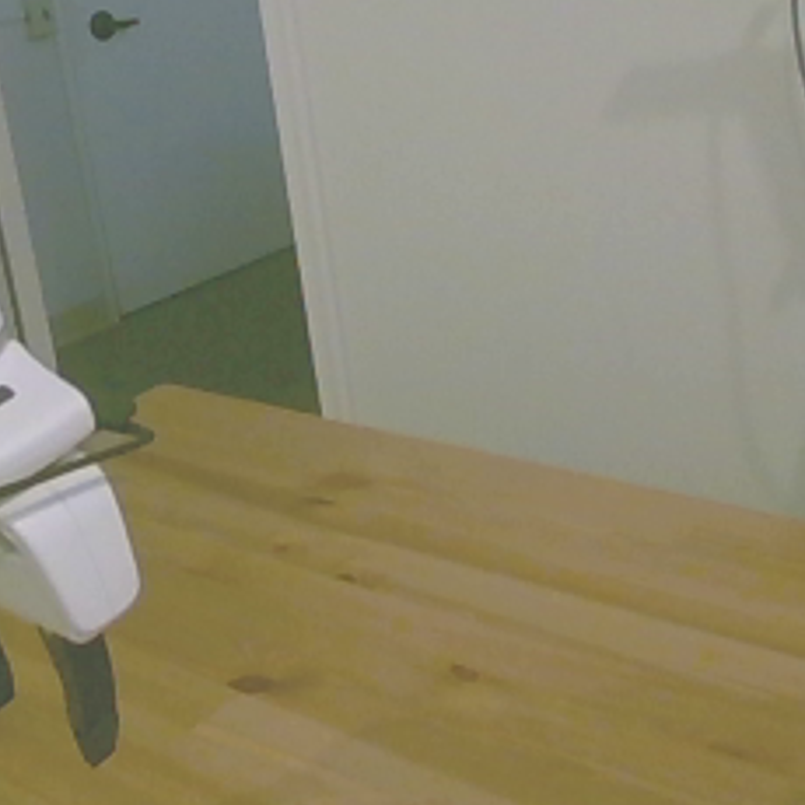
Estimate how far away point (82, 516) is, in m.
0.597
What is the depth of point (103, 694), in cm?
66.8
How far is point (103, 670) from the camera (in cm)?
66.4
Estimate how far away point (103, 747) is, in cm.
67.7
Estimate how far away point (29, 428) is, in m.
0.589
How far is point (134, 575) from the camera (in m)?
0.616
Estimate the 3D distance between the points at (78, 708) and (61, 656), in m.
0.034
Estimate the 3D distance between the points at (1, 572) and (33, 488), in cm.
6.4
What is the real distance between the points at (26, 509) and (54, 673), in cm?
11.7
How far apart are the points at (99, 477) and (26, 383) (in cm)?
5.4
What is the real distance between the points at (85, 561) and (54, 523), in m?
0.024
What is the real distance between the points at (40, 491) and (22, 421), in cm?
3.1
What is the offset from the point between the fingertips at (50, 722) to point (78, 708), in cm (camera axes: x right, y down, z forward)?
2.6, -2.6, -5.4
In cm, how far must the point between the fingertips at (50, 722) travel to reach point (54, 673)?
7.3
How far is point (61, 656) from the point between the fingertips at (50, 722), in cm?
9.2
